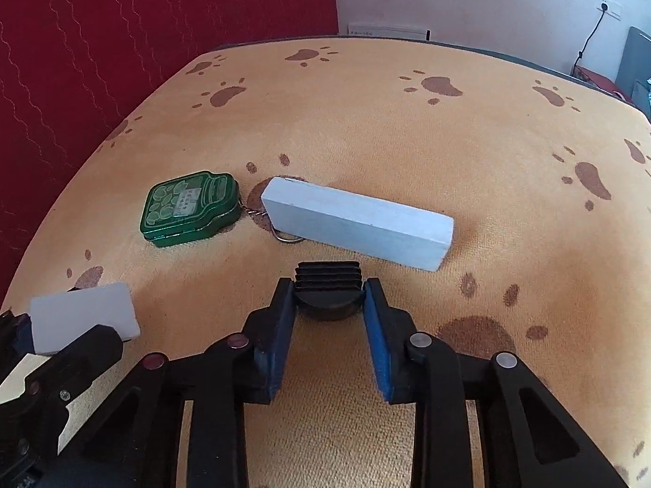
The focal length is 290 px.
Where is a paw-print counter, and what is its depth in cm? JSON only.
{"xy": [492, 144], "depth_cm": 19.0}
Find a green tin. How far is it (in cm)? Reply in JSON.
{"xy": [192, 208], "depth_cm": 15.3}
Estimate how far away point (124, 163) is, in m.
0.226
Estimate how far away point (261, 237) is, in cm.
15.9
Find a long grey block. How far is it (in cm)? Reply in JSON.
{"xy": [357, 222], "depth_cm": 12.4}
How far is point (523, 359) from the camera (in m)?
0.101
